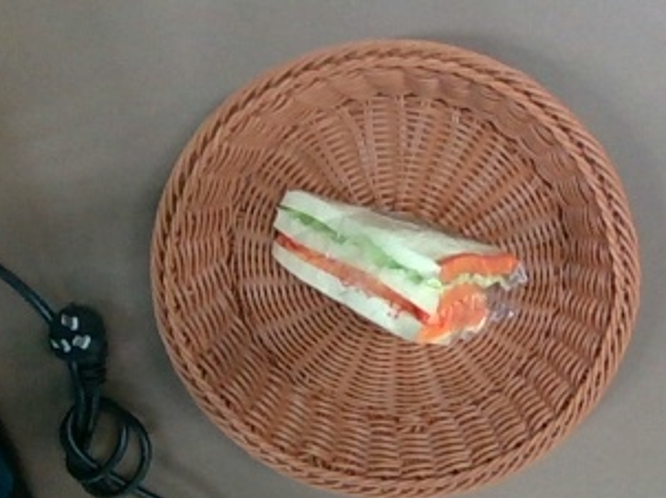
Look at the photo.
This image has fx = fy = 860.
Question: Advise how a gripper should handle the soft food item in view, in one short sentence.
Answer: Grip it gently across its narrow sides so the bread and filling aren't squashed.

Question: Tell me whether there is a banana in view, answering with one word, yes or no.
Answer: No

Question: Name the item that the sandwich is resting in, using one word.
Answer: Basket

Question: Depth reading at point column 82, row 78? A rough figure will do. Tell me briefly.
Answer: About 557 mm from the camera.

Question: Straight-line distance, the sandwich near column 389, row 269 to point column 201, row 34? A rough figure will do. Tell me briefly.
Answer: Roughly 198 mm in a straight line.

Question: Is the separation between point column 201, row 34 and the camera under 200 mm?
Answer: no

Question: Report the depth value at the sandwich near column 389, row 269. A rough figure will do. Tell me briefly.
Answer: Somewhere near 469 mm.

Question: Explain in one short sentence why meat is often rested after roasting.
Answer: Resting lets the juices redistribute so the meat stays moist when it is cut.

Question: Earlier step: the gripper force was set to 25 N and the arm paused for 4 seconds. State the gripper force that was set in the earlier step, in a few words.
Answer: 25 N

